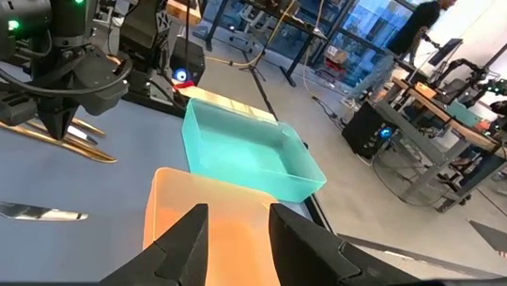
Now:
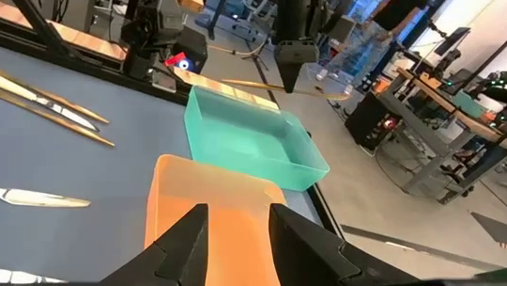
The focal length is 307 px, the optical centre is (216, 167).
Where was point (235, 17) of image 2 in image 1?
[232, 28]
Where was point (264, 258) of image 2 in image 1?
[261, 270]
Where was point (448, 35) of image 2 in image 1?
[441, 46]
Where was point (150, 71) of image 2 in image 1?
[148, 84]
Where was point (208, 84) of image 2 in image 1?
[206, 96]
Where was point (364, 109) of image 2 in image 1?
[361, 119]
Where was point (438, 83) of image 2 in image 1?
[433, 92]
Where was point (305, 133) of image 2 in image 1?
[302, 144]
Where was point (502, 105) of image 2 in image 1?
[497, 115]
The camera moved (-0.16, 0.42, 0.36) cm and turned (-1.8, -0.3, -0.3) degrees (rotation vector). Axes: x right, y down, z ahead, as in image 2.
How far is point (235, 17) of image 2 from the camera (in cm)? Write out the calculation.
Match in image 1: (232, 28)
Lens distortion: small
Without the rotation = (232, 28) rotated by (1.8, 0.3, 0.3) degrees = (235, 16)
Disparity in y = 16 - 17 = -1 px, too small to triangulate
Depth ≈ 455.9 cm
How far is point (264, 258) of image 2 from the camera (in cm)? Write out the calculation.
Match in image 1: (261, 270)
Lens distortion: small
Without the rotation = (261, 270) rotated by (1.8, 0.3, 0.3) degrees = (262, 260)
Disparity in x = 262 - 264 = -2 px, too small to triangulate
Depth ≈ 42.0 cm
